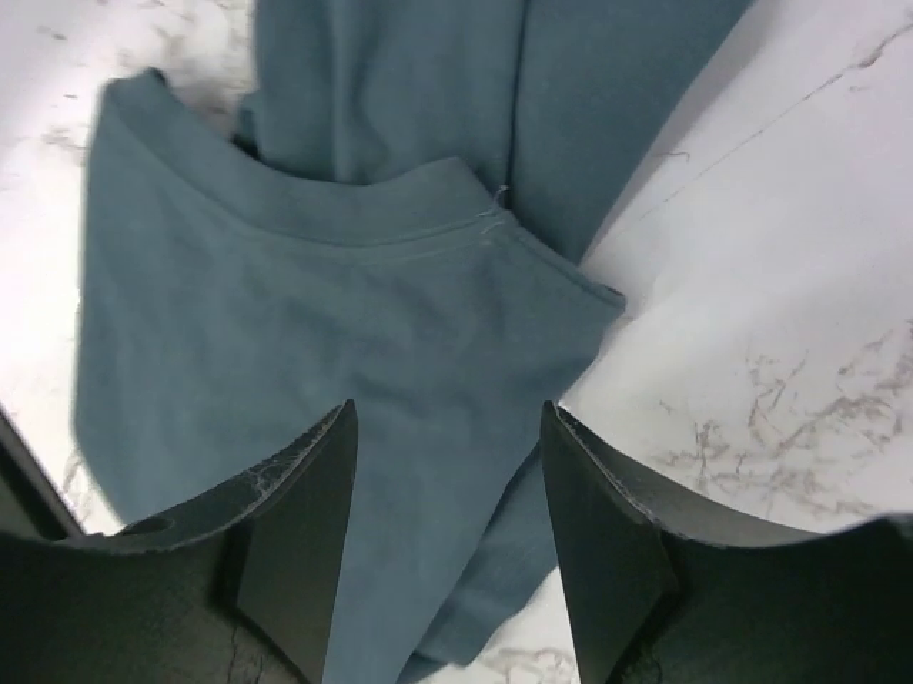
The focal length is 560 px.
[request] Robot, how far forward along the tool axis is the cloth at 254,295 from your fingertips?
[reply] approx. 7.8 cm
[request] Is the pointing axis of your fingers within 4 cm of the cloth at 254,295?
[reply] no
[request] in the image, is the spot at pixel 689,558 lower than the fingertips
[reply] yes
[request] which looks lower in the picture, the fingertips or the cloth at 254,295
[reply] the fingertips
